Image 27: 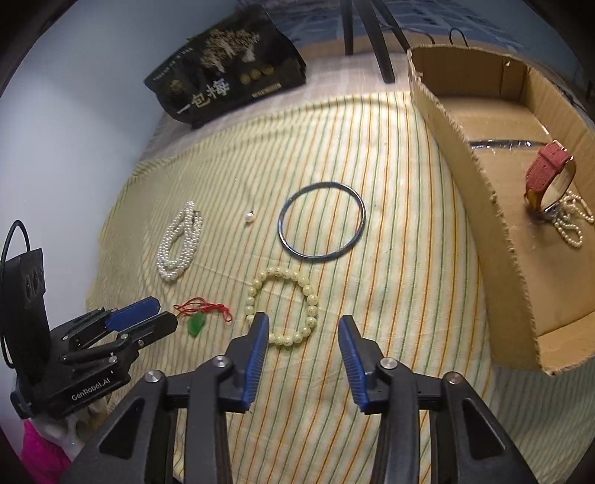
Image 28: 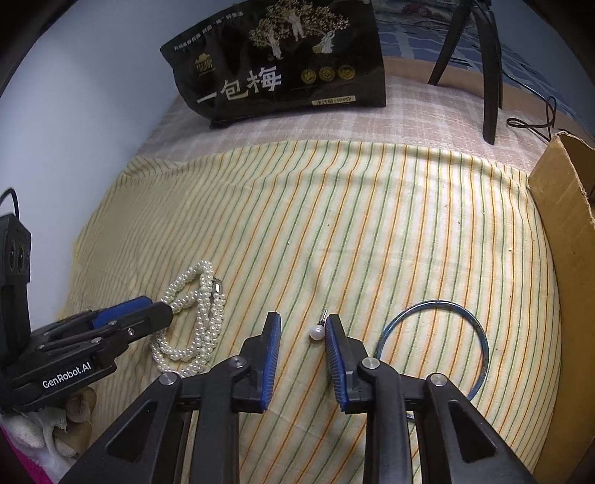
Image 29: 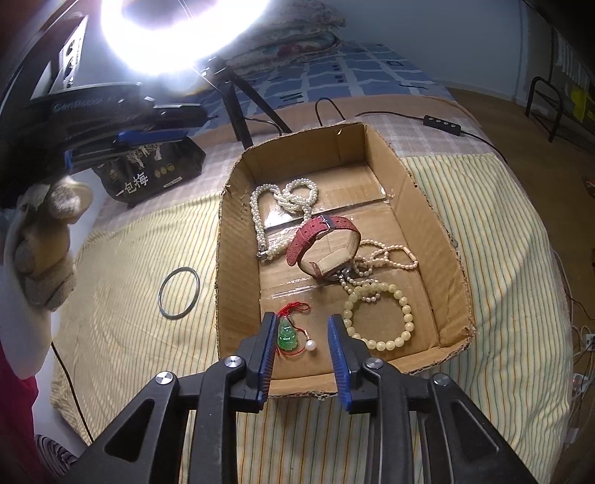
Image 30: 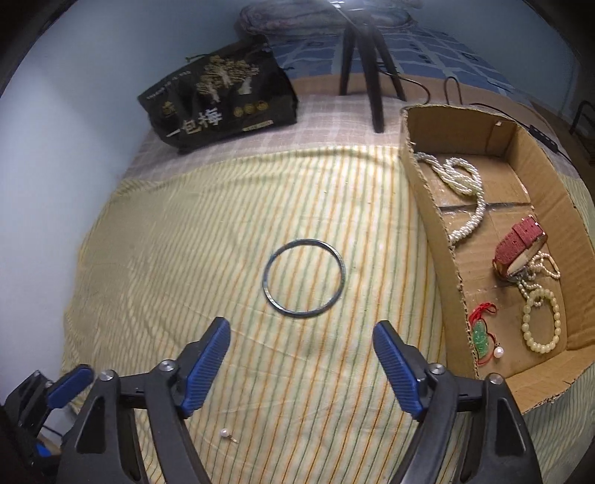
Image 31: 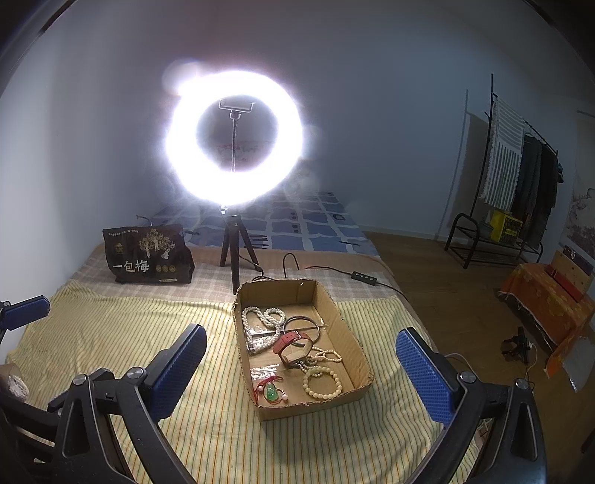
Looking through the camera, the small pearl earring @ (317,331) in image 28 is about 0.124 metres away.
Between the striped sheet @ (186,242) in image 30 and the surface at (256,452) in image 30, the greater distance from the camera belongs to the striped sheet @ (186,242) in image 30.
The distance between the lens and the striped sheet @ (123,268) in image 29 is 0.318 metres.
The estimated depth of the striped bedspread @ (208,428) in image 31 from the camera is 0.234 metres.
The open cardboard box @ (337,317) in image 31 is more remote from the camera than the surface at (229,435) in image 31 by 0.164 metres.
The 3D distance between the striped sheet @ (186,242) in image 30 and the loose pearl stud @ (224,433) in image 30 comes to 0.209 metres.
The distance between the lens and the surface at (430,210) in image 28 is 0.133 metres.
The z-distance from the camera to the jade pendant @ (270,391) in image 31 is 0.295 metres.
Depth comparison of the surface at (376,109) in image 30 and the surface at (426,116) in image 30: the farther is the surface at (376,109) in image 30.
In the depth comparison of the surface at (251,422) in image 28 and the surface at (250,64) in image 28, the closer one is the surface at (251,422) in image 28.
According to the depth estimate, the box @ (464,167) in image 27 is 0.100 metres from the camera.
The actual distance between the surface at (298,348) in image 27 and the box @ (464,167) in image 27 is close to 0.160 metres.
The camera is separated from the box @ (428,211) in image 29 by 0.160 metres.
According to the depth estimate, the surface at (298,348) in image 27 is 0.153 metres from the camera.
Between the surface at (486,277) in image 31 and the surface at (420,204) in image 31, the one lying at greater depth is the surface at (420,204) in image 31.
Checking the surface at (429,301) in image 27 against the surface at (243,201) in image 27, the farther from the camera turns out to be the surface at (243,201) in image 27.
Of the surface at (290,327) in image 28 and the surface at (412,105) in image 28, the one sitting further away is the surface at (412,105) in image 28.
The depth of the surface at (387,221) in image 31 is 1.876 metres.
